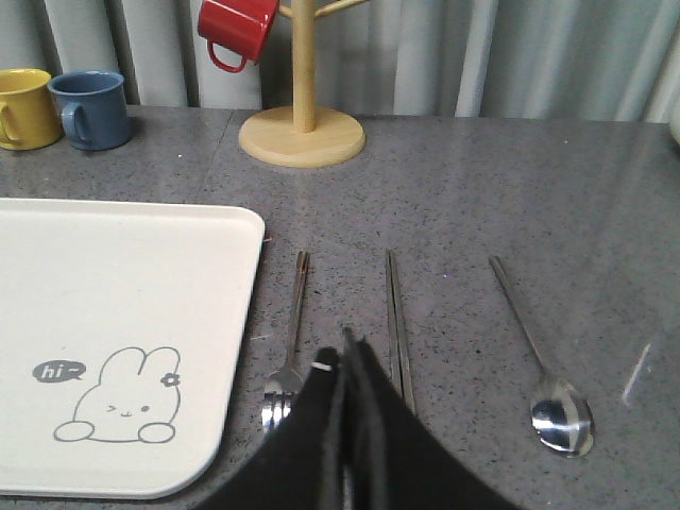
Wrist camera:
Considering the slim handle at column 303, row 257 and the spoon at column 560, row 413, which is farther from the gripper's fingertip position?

The slim handle.

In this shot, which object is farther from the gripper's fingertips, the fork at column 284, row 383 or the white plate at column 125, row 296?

The white plate.

